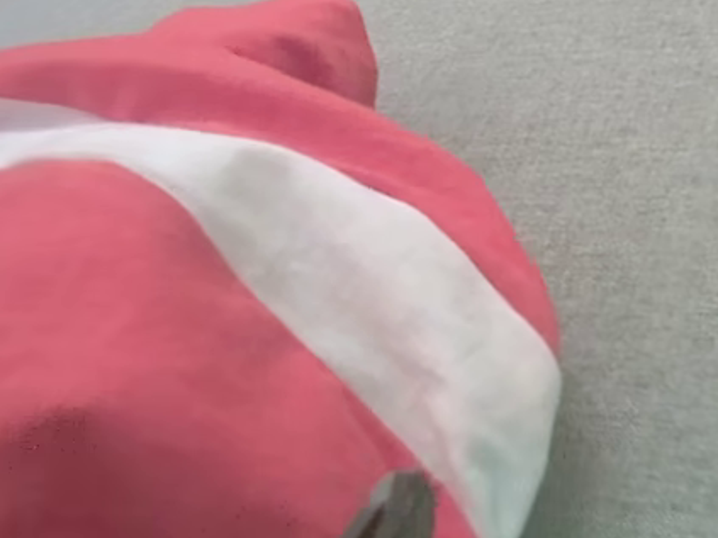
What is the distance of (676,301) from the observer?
0.172 metres

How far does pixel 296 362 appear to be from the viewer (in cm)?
13.4

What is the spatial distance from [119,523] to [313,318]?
0.139 ft

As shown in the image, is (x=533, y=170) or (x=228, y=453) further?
(x=533, y=170)

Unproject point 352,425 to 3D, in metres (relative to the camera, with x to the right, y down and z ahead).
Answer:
(-0.001, 0.024, 0.130)

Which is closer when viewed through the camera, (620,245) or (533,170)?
(620,245)

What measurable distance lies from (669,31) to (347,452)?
0.179m

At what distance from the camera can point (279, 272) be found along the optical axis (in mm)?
144

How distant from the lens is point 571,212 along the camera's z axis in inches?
8.11

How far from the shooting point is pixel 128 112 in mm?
194

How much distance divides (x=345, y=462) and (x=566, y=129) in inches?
5.47

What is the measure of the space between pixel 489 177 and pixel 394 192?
2.73 inches

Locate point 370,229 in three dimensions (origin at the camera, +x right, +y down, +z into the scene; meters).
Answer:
(0.002, -0.006, 0.149)

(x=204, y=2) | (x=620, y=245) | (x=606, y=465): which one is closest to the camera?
(x=606, y=465)

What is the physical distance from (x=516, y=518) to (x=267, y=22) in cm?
14.4

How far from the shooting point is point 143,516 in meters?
0.118

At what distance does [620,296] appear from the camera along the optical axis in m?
0.181

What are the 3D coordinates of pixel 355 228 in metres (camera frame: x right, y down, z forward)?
(0.000, -0.007, 0.149)

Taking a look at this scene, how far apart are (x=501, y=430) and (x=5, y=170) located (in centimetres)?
9.2

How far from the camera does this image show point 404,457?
131 mm

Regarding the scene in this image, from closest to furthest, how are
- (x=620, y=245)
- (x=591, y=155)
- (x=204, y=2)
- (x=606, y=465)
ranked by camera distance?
(x=606, y=465) → (x=620, y=245) → (x=591, y=155) → (x=204, y=2)

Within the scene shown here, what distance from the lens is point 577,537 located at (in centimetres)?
14.7

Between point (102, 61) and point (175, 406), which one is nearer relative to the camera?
point (175, 406)
